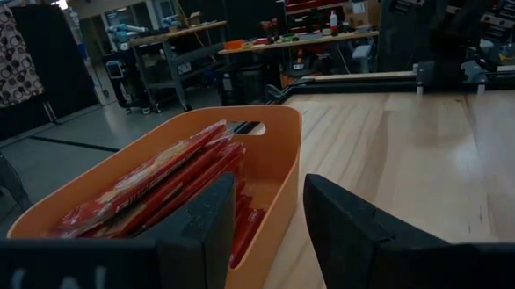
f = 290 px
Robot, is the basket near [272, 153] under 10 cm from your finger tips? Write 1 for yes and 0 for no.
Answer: 0
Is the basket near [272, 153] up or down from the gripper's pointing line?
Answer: down
